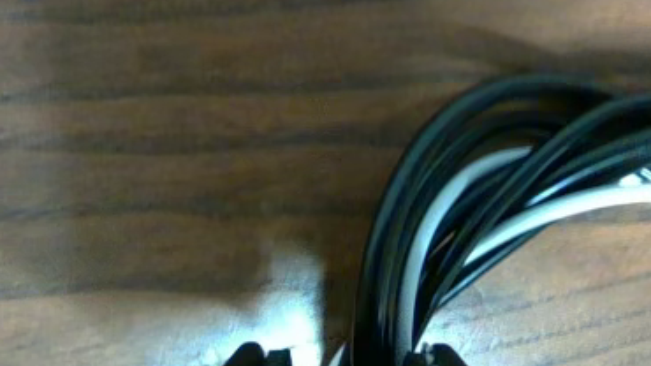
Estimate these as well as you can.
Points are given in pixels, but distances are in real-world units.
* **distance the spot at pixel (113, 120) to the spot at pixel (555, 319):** 9.6 centimetres
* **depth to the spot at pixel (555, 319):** 11.9 centimetres
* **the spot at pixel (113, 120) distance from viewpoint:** 10.2 centimetres
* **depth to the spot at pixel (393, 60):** 10.4 centimetres
